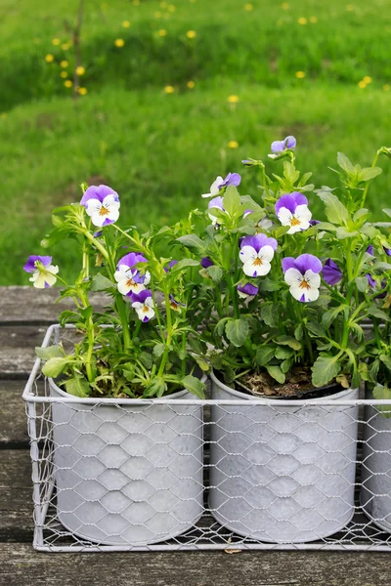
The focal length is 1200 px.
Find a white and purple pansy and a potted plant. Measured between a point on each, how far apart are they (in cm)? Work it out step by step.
White and purple pansy: pixel (303, 276), depth ≈ 94.0 cm
Potted plant: pixel (118, 372), depth ≈ 99.9 cm
Offset across the image ≈ 16.8 cm
Depth offset = 99.9 - 94.0 = 5.9 cm
Distance = √(offset across the image² + depth offset²) = √(16.8² + 5.9²) = 17.8 cm
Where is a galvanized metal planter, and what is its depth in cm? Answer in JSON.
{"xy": [283, 467], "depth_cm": 95.1}
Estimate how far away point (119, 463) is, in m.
0.948
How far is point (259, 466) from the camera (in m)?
0.955
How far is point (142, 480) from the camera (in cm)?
95.4
